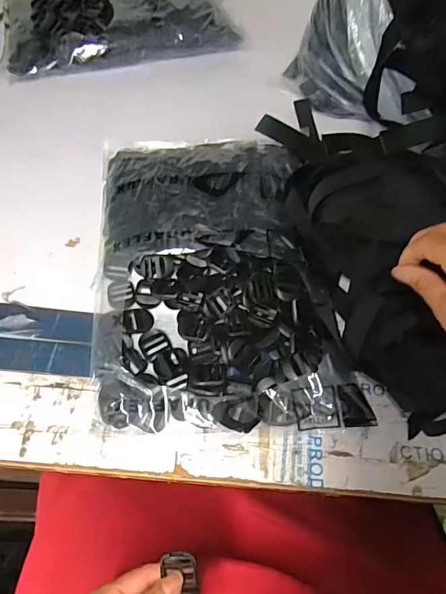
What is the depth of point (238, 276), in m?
0.457
